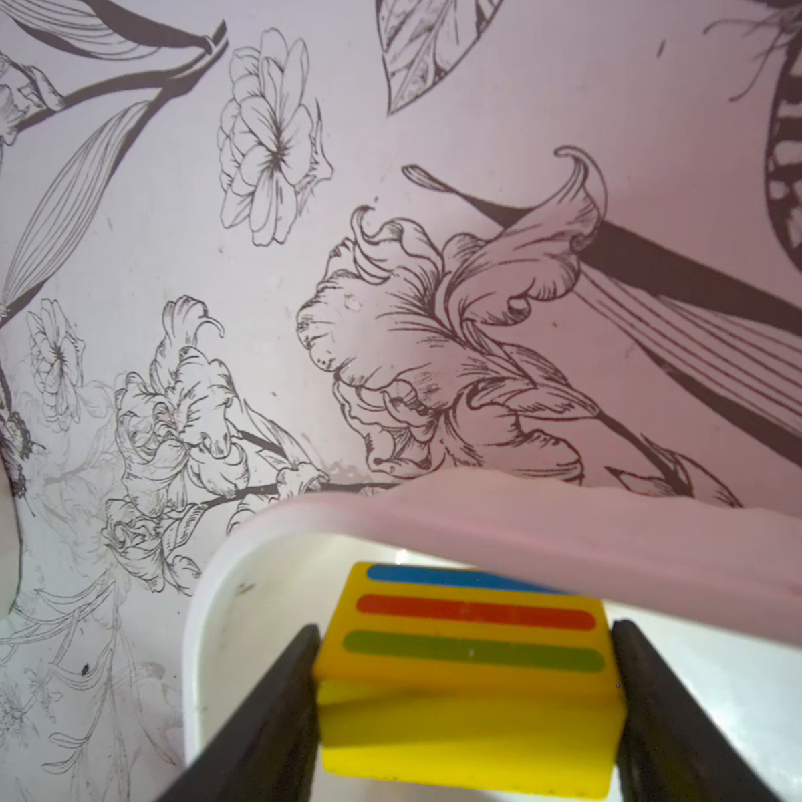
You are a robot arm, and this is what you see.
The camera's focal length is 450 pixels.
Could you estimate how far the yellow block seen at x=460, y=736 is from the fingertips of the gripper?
0.6 in.
